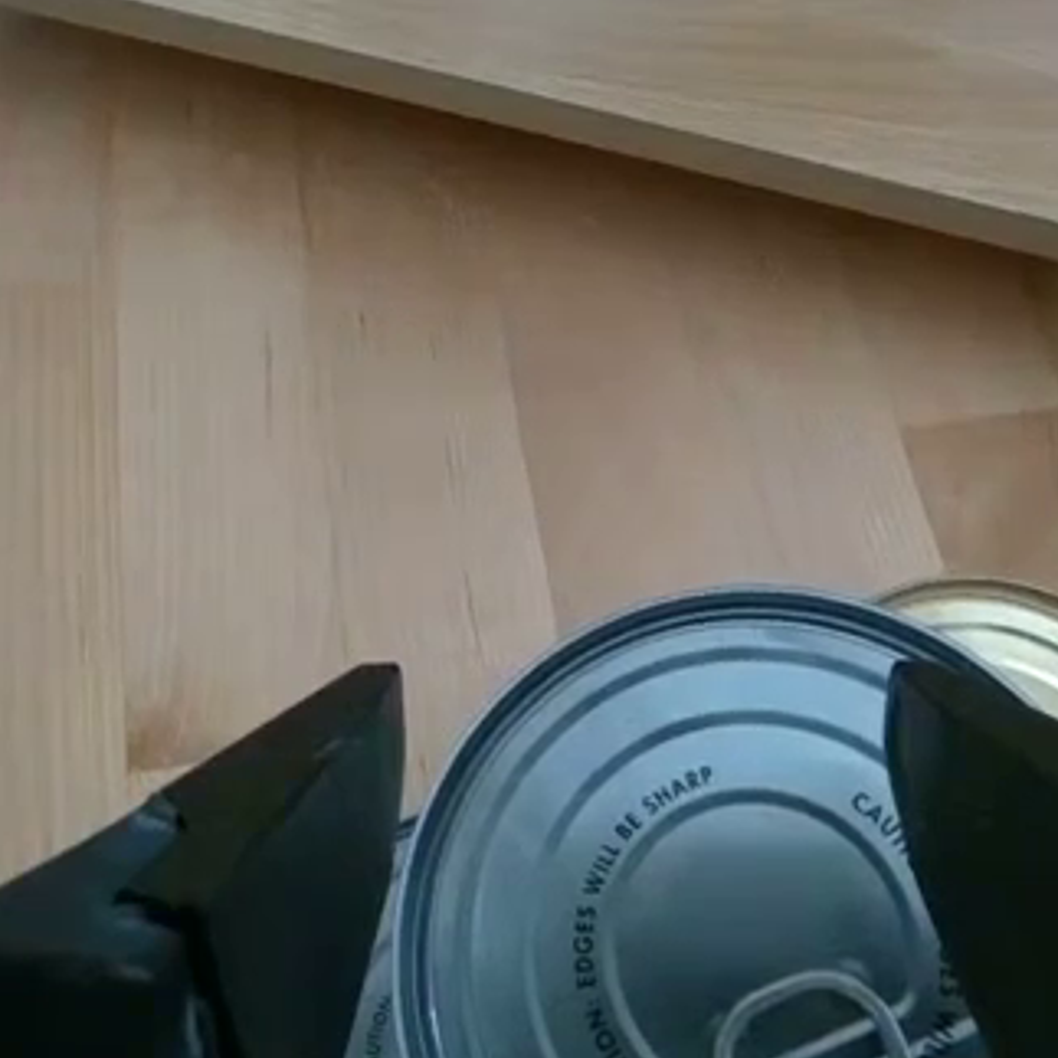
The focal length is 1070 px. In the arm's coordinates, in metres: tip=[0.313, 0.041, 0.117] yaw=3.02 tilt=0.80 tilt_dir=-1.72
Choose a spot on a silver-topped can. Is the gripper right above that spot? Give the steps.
Silver-topped can: at (728, 859)
Where the gripper would land: (620, 771)
Error right in the image ≈ 0.013 m
Error up in the image ≈ -0.011 m
Image right, in the arm's axes = (cos(yaw), sin(yaw)) = (cos(3.02), sin(3.02)) = (-0.993, 0.121)
Image up, in the arm's axes = (-sin(yaw), cos(yaw)) = (-0.121, -0.993)
Move = error right × image right + error up × image up = 0.013 × (-0.993, 0.121) + (-0.011) × (-0.121, -0.993) = (-0.012, 0.012) m
New position = tip + move = (0.313, 0.041) + (-0.012, 0.012) = (0.301, 0.053) m
Distance to move = √((-0.012)² + 0.012²) = 0.017 m
Lined up (within 0.02 m)? 0.017 < 0.02, so yes
